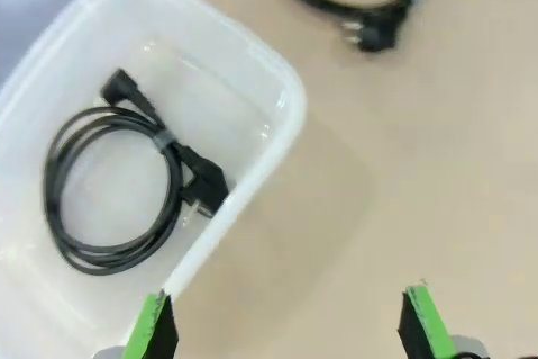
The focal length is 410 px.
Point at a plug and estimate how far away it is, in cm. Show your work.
Position in the image: (207, 189)
Endpoints: (183, 200), (210, 159)
Span in pixels = √((210 − 183)² + (200 − 159)²) = 49 px
Actual span ≈ 4.1 cm
Distance = focal length × actual span / span in pixels = 410 × 4.1 / 49 = 34.3 cm
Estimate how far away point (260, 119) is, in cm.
37.5
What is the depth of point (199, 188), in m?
0.335
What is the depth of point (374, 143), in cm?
38.5
